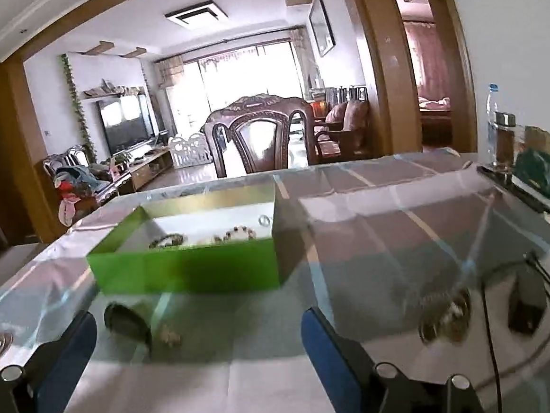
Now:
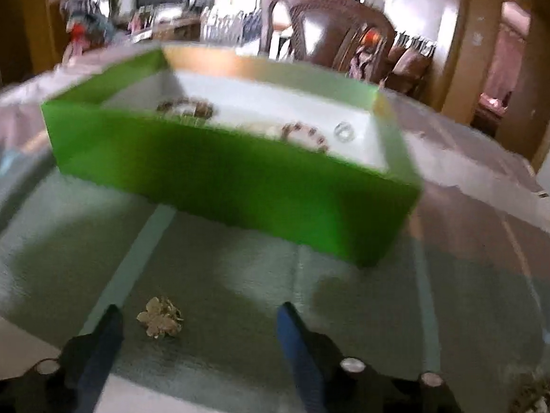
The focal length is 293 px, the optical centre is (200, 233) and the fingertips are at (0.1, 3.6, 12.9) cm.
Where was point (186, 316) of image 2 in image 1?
[183, 335]
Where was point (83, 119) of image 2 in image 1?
[109, 261]
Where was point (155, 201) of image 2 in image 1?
[160, 292]
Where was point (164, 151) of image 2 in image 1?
[159, 267]
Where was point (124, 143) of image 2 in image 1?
[135, 268]
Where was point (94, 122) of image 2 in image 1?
[116, 262]
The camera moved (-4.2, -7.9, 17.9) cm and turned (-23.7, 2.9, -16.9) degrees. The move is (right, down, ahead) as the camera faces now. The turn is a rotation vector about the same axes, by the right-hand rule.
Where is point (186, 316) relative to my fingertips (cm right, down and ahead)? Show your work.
In image 1: (183, 335)
Lens distortion: small
With the camera's turn undone = (183, 335) rotated by (23.7, -2.9, 16.9) degrees = (159, 201)
Shift in y = 201 − 316 = -115 px
Pixels from centre = 201 − 233 = -32 px
Depth = (focal length × move down − pixels from centre × move ahead) ÷ shift = (293 × (-7.9) − (-32) × 17.9) ÷ (-115) = (-2314.7 − (-572.8)) ÷ (-115) = -1741.9 ÷ (-115) = 15.1 cm
Right of the camera = (x − centre x) × depth ÷ focal length = (186 − 200) × 15.1 ÷ 293 = -0.7 cm
Down from the camera = (y − centre y) × depth ÷ focal length = (316 − 233) × 15.1 ÷ 293 = 4.3 cm
From the fingertips = (right, down, depth) − fingertips = (-0.7, 4.3, 15.1) − (0.1, 3.6, 12.9) = (-0.8, 0.7, 2.2) cm
Would closing now pinch that exact spot? no
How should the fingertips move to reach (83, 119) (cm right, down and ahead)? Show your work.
In image 1: (109, 261)
Lens distortion: too large to triangulate
Estimated depth ≈ 18.5 cm
Right of the camera ≈ -8.4 cm
Down from the camera ≈ -8.2 cm
From the fingertips = (right, down, depth) − fingertips = (-8.4, -8.2, 18.5) − (0.1, 3.6, 12.9) = (-8.5, -11.8, 5.6) cm
Would closing now pinch that exact spot? no
